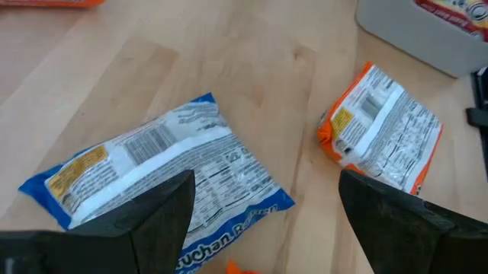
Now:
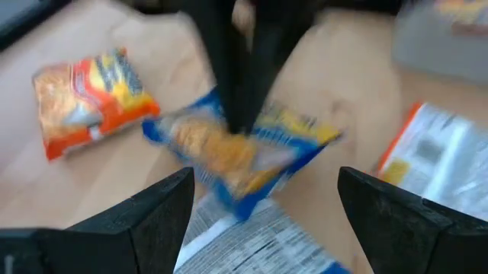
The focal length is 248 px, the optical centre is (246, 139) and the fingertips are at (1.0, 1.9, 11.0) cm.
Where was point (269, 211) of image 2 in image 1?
[225, 139]
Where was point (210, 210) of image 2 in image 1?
[164, 134]
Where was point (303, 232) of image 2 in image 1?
[254, 162]
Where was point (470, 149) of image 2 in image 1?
[400, 110]
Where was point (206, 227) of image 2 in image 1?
[160, 149]
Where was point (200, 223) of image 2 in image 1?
[153, 145]
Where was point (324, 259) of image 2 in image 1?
[271, 187]
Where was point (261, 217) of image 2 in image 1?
[217, 144]
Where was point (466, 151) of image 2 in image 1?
[397, 111]
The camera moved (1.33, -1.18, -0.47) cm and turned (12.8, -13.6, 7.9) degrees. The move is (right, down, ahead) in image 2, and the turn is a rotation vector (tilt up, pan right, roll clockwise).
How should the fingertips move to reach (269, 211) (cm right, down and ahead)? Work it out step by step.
In image 1: (225, 139)
Lens distortion: small
Without the rotation = (225, 139) rotated by (-12.8, 13.6, -7.9) degrees = (289, 195)
Disparity in x = 289 − 269 = 20 px
Pixels from centre = 289 − 246 = 43 px
Depth = (focal length × move right − pixels from centre × move ahead) / disparity = (248 × 1.33 − 43 × (-0.47)) / 20 = (329.84 − (-20.21)) / 20 = 350.05 / 20 = 17.5 cm
Right of the camera = (x − centre x) × depth / focal length = (269 − 246) × 17.5 / 248 = 1.6 cm
Down from the camera = (y − centre y) × depth / focal length = (211 − 139) × 17.5 / 248 = 5.1 cm
From the fingertips = (right, down, depth) − fingertips = (1.6, 5.1, 17.5) − (1.0, 1.9, 11.0) = (0.6, 3.2, 6.5) cm
Would closing now pinch that exact spot? no
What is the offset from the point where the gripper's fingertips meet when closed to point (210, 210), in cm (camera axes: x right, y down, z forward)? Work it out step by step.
In image 1: (164, 134)
Lens distortion: small
Without the rotation = (164, 134) rotated by (-12.8, 13.6, -7.9) degrees = (228, 196)
Disparity in x = 228 − 210 = 18 px
Pixels from centre = 228 − 246 = -18 px
Depth = (focal length × move right − pixels from centre × move ahead) / disparity = (248 × 1.33 − (-18) × (-0.47)) / 18 = (329.84 − 8.46) / 18 = 321.38 / 18 = 17.9 cm
Right of the camera = (x − centre x) × depth / focal length = (210 − 246) × 17.9 / 248 = -2.6 cm
Down from the camera = (y − centre y) × depth / focal length = (210 − 139) × 17.9 / 248 = 5.1 cm
From the fingertips = (right, down, depth) − fingertips = (-2.6, 5.1, 17.9) − (1.0, 1.9, 11.0) = (-3.6, 3.2, 6.9) cm
Would closing now pinch that exact spot? no
